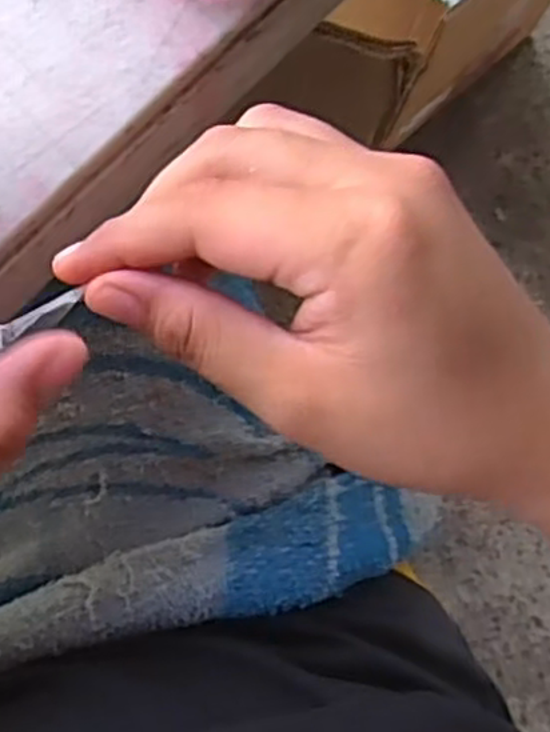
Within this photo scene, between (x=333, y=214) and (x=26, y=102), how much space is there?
11.9cm

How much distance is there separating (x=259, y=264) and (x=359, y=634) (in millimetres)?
257

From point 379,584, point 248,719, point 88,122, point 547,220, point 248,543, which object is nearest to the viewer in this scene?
point 88,122

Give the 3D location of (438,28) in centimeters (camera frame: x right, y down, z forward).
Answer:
(12.5, -25.9, 67.5)

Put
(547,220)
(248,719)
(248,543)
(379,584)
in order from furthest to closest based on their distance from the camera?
(547,220), (379,584), (248,543), (248,719)

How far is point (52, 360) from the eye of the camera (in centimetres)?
18.6

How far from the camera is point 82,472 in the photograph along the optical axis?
0.391m

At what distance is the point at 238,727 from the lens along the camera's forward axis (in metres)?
0.329

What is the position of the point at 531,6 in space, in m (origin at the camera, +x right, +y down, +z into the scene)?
(0.260, -0.366, 0.897)

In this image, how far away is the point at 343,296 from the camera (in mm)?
190

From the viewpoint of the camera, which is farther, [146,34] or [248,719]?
[248,719]

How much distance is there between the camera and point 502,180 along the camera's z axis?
3.317ft

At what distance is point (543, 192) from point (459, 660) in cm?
68.0

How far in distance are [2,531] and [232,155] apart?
257mm

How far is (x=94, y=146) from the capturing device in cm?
25.5

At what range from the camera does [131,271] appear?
0.207 meters

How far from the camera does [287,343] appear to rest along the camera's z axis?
205mm

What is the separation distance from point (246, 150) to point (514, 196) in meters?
0.857

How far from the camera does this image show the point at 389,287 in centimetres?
18.7

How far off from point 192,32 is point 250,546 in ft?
0.707

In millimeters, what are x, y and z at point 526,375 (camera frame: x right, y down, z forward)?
(57, 2, 207)

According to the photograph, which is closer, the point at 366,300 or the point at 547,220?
the point at 366,300

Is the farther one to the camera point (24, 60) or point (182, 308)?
point (24, 60)
